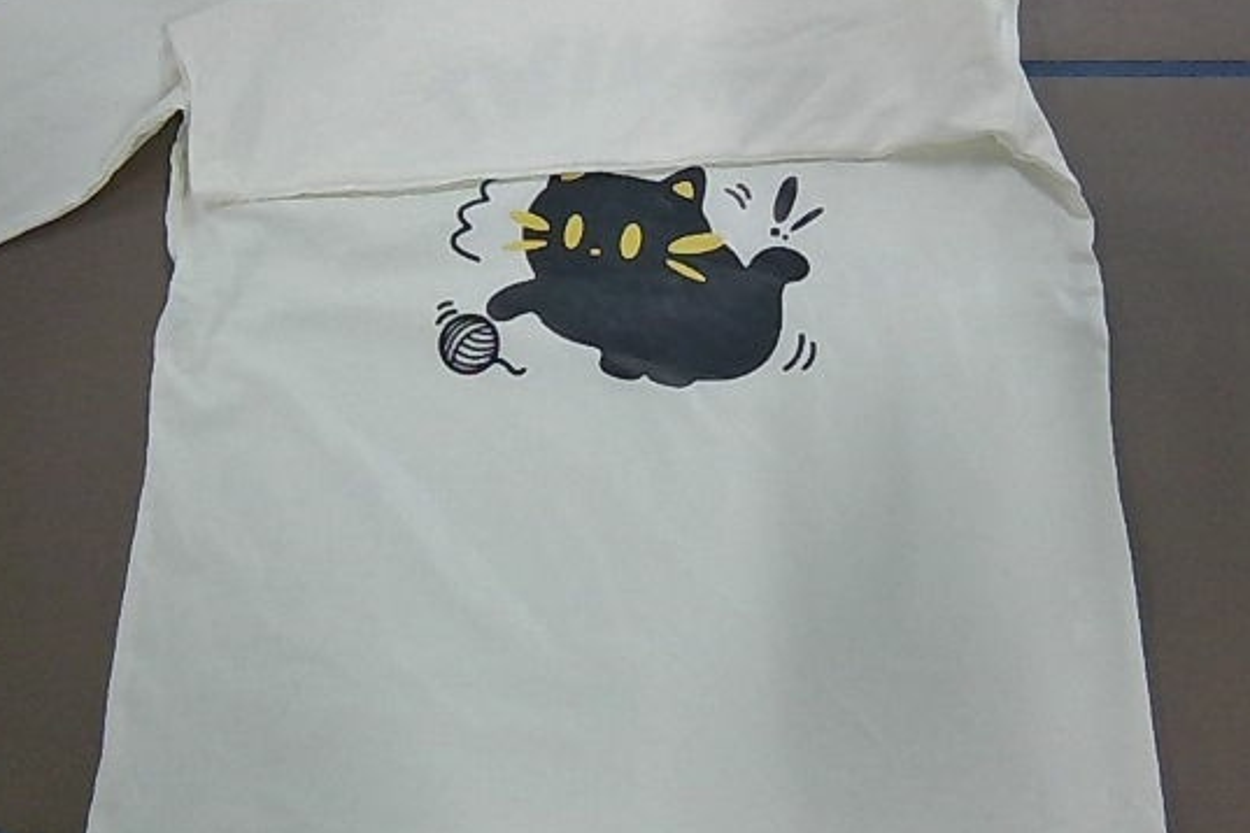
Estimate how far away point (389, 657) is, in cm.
78.5
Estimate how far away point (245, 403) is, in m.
0.827
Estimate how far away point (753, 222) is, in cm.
86.1
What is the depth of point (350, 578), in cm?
79.7
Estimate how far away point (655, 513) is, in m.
0.810
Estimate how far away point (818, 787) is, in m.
0.763
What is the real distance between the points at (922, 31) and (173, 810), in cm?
55.1
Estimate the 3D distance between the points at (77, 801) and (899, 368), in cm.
44.8
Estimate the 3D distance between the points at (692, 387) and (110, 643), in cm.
31.0
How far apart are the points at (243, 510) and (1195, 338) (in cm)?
49.6
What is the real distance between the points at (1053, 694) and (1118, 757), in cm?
4.0
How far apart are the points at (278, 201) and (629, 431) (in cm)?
22.4
